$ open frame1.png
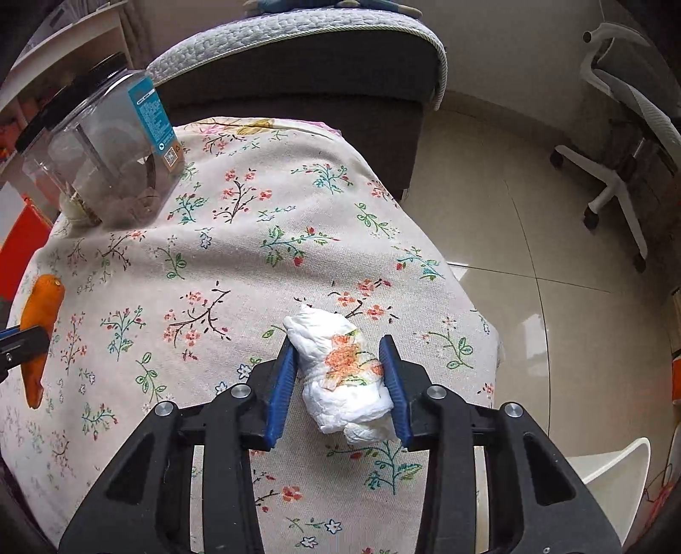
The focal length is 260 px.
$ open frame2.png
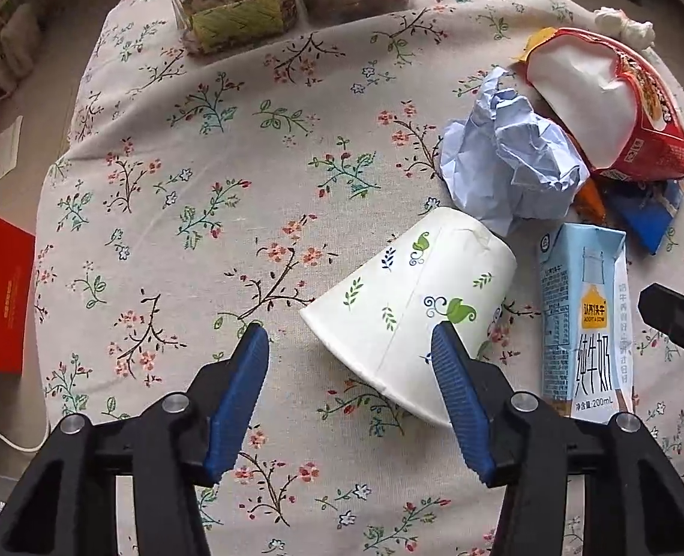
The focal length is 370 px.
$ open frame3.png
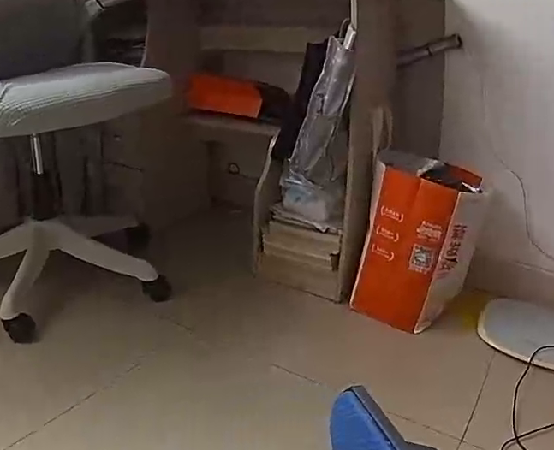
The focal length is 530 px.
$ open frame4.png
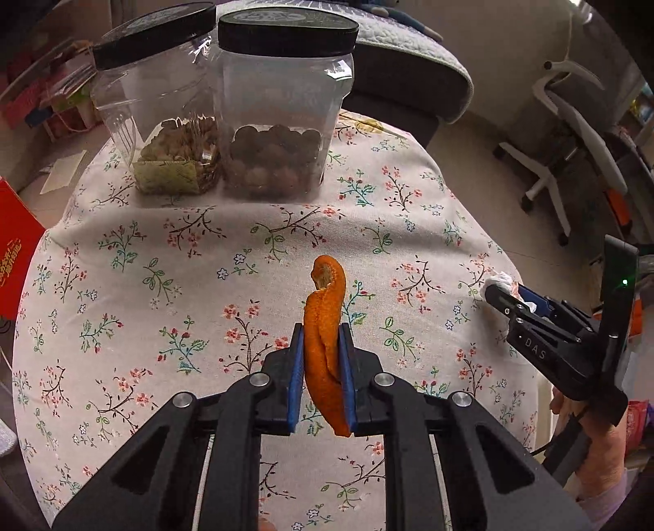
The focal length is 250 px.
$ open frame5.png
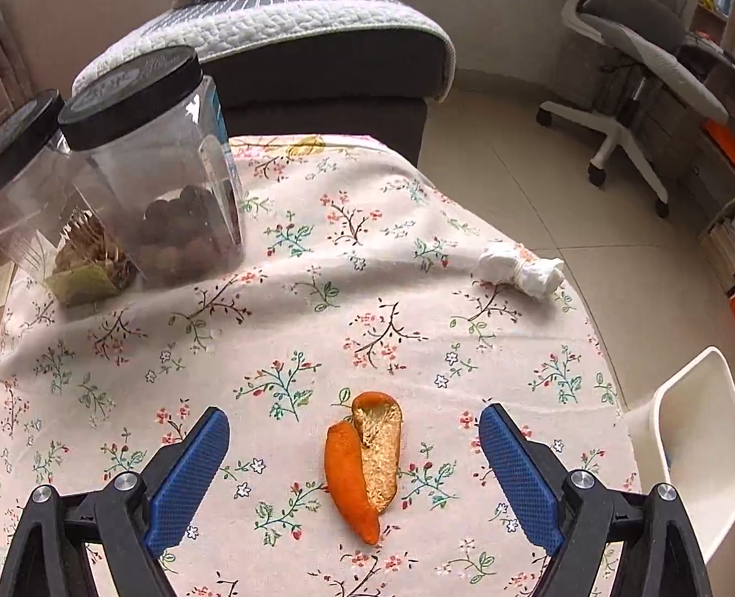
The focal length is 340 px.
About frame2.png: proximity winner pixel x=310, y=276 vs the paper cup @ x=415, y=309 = paper cup @ x=415, y=309
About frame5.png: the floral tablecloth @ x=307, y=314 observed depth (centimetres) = 23
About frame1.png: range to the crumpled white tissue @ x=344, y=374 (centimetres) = 9
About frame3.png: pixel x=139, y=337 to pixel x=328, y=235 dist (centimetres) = 47
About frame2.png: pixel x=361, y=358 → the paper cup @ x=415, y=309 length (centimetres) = 3
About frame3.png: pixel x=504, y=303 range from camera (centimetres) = 120
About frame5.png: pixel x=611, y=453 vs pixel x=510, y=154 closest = pixel x=611, y=453
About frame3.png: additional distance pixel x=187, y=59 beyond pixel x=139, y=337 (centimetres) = 42
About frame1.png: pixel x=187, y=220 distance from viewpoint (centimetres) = 19
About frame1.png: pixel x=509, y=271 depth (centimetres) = 47
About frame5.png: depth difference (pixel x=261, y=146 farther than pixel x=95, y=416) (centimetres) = 14
